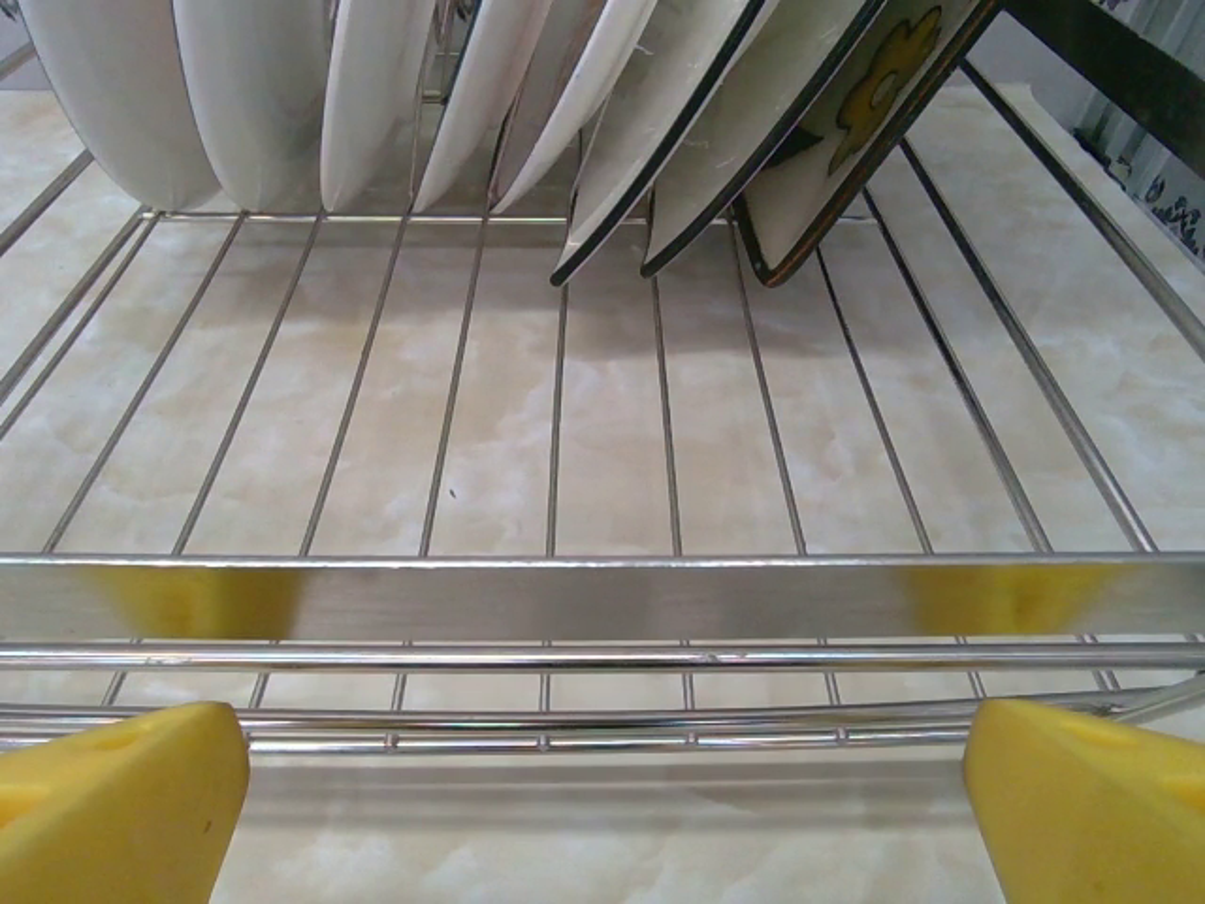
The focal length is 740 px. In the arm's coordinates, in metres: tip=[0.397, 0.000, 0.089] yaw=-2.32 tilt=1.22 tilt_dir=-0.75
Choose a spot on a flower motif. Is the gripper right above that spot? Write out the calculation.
Flower motif: pixel (857, 113)
Going straight down, the gripper lands at: (610, 899)
Offset right in the picture ~ 0.071 m
Offset up in the picture ~ 0.171 m
Picture right, in the arm's axes = (cos(yaw), sin(yaw)) = (cos(-2.32), sin(-2.32)) = (-0.681, -0.732)
Picture up, in the arm's axes = (-sin(yaw), cos(yaw)) = (0.732, -0.681)
Move = offset right * picture right + offset up * picture up = 0.071 * (-0.681, -0.732) + 0.171 * (0.732, -0.681) = (0.077, -0.168) m
Target = tip + move = (0.397, 0.000) + (0.077, -0.168) = (0.474, -0.168) m
Distance to move = sqrt(0.077**2 + (-0.168)**2) = 0.185 m
Lined up (within 0.02 m)? 0.185 >= 0.02, so no
